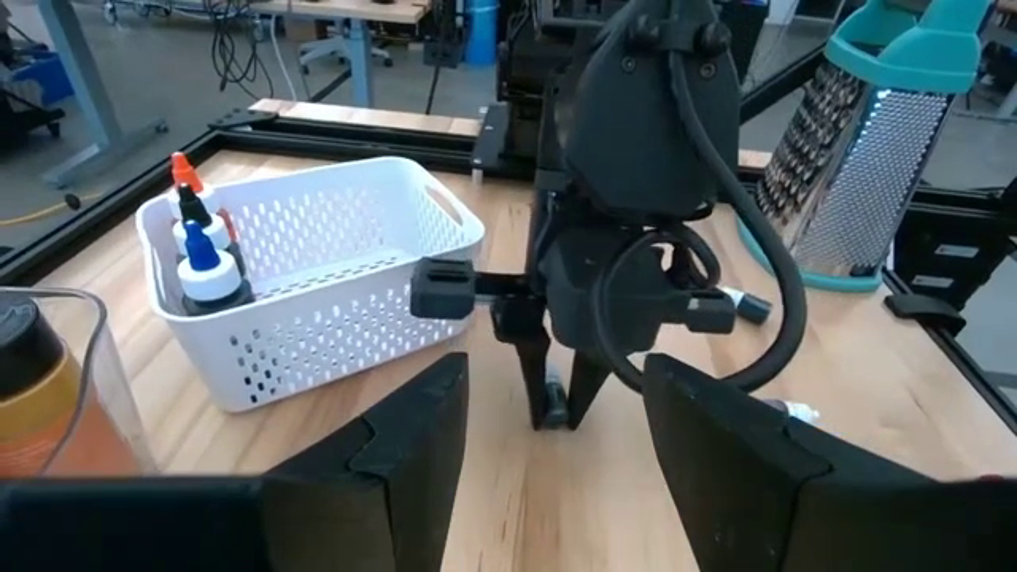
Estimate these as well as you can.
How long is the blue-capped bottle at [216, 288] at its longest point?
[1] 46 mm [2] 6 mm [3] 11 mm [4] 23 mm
1
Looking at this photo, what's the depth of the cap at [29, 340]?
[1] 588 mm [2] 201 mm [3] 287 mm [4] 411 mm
2
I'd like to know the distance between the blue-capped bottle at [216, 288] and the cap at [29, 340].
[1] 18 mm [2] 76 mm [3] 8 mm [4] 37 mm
2
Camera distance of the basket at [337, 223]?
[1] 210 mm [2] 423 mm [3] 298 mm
2
